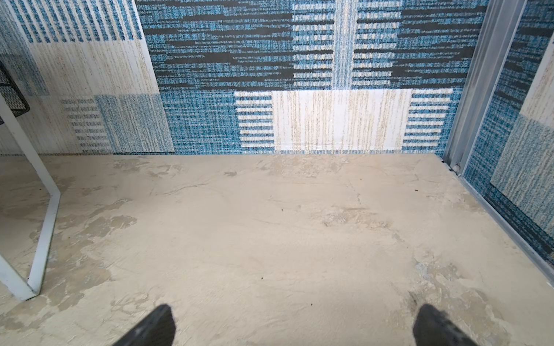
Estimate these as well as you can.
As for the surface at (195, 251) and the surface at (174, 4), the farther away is the surface at (174, 4).
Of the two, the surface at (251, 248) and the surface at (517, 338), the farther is the surface at (251, 248).
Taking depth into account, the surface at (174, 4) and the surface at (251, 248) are 15 inches apart.
